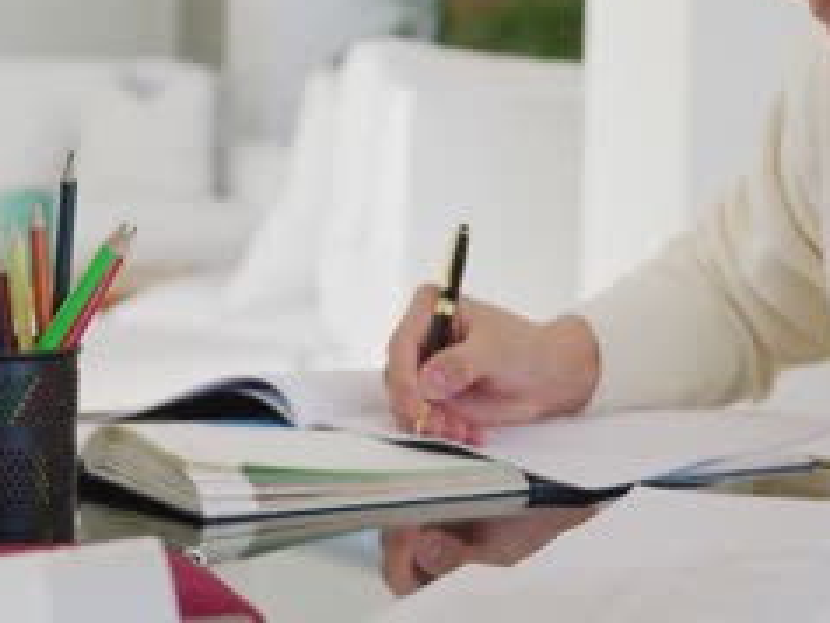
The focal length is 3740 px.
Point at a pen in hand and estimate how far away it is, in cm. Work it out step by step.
Pixel: (443, 316)
Endpoints: (415, 432), (467, 225)
Size in the image = √((467 − 415)² + (432 − 225)²) = 213 px
Actual size ≈ 12.3 cm
Depth = focal length × actual size ÷ size in the image = 3740 × 12.3 ÷ 213 = 216.0 cm
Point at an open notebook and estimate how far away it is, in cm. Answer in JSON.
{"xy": [527, 442], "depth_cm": 209.4}
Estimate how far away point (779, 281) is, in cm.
237.0
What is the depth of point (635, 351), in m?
2.250
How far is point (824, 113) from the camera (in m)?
2.325
